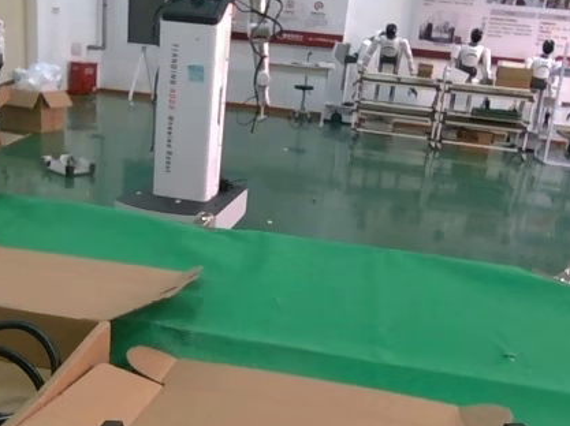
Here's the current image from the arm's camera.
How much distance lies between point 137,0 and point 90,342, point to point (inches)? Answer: 265 inches
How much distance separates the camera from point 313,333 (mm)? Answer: 552 millimeters
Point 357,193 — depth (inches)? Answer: 167 inches
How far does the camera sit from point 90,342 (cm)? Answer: 40 centimeters
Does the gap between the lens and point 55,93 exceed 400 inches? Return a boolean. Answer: false
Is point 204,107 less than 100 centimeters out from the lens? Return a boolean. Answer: false
